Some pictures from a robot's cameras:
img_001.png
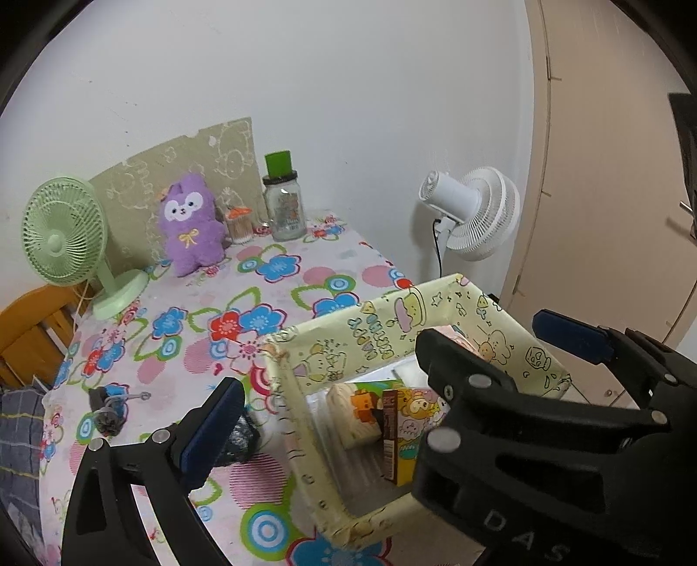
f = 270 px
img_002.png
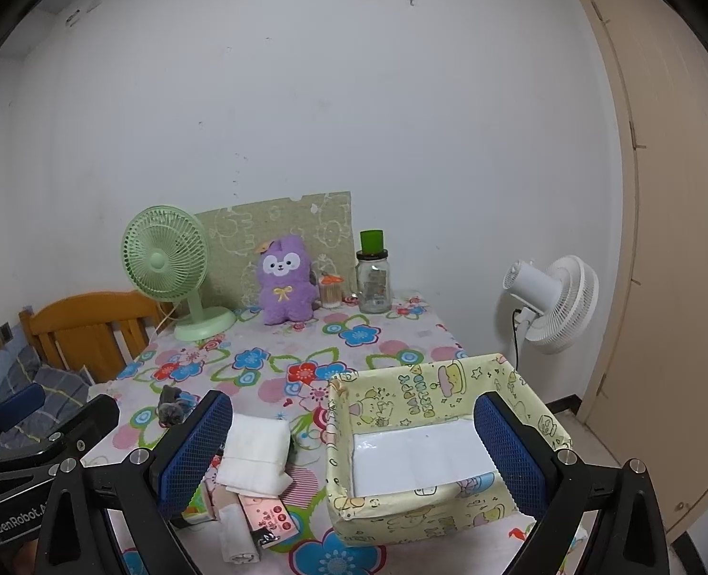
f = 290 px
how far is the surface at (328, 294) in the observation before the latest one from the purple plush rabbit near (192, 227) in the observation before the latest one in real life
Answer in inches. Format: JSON {"answer_in": 13}
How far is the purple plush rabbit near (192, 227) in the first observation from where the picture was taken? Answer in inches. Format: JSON {"answer_in": 18}
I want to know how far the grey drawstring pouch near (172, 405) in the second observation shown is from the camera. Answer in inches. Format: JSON {"answer_in": 13}
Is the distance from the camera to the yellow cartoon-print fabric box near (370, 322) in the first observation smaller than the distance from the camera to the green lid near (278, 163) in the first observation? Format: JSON {"answer": true}
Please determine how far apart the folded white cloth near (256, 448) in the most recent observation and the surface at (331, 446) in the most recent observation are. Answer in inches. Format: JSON {"answer_in": 4}
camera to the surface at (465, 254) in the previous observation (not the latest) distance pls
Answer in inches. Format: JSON {"answer_in": 27}
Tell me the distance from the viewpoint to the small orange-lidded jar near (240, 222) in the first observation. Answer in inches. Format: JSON {"answer_in": 21}
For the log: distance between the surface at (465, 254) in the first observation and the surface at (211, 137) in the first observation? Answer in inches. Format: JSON {"answer_in": 28}
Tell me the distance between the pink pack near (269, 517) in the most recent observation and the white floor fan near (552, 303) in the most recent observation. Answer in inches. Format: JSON {"answer_in": 31}
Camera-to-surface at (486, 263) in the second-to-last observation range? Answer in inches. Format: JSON {"answer_in": 45}
